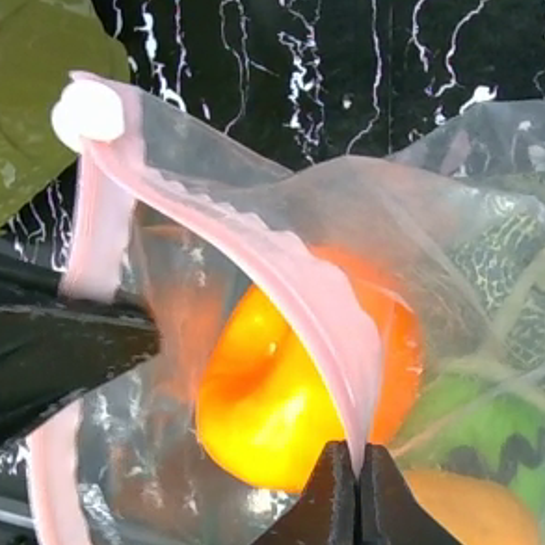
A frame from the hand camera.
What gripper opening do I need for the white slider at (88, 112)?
0.6 inches
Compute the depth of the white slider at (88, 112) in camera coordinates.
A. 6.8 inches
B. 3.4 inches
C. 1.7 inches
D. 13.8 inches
A.
